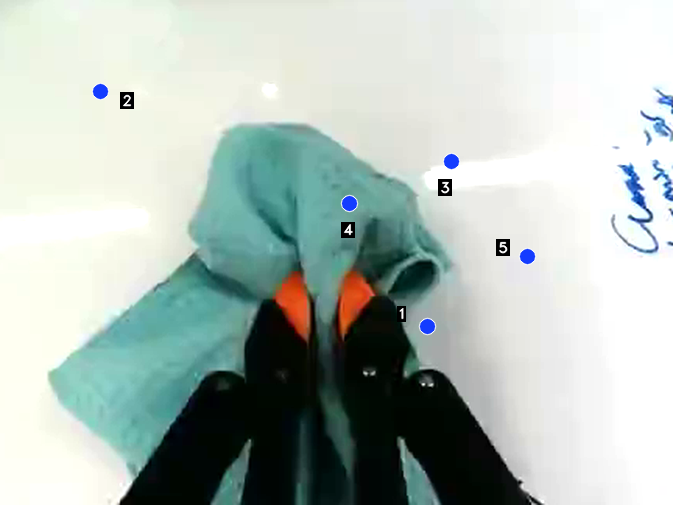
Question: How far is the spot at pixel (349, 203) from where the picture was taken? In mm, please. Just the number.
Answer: 143

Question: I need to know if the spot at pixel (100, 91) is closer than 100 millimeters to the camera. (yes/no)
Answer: No

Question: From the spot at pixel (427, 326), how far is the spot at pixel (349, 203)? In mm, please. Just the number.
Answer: 101

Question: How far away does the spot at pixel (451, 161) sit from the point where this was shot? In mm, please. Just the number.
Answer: 236

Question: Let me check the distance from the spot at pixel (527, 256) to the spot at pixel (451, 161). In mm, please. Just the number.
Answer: 73

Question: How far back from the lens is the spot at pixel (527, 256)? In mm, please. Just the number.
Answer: 220

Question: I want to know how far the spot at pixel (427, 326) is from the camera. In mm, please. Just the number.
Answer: 211

